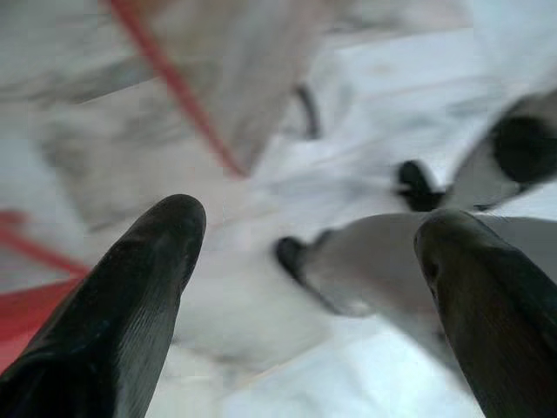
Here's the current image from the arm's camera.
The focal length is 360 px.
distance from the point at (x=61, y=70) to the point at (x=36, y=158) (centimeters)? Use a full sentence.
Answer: Measured in 3D, the distance from the point at (x=61, y=70) to the point at (x=36, y=158) is 21.1 centimetres.
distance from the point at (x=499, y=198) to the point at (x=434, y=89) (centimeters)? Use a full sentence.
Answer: Measured in 3D, the distance from the point at (x=499, y=198) to the point at (x=434, y=89) is 43.7 centimetres.
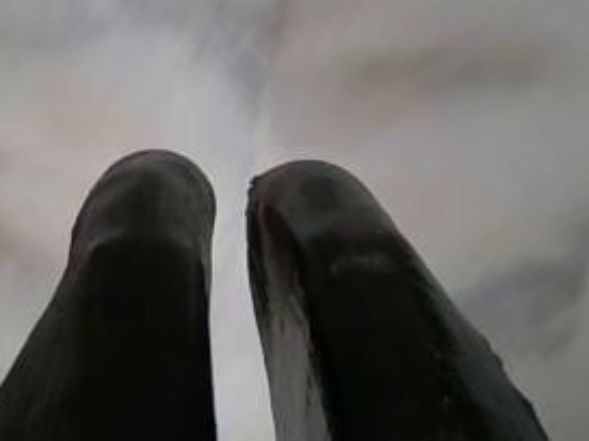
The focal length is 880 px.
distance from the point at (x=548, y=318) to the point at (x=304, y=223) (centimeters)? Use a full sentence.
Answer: Measured in 3D, the distance from the point at (x=548, y=318) to the point at (x=304, y=223) is 81.9 centimetres.
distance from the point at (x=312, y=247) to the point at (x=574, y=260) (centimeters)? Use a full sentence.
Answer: Measured in 3D, the distance from the point at (x=312, y=247) to the point at (x=574, y=260) is 82.2 centimetres.
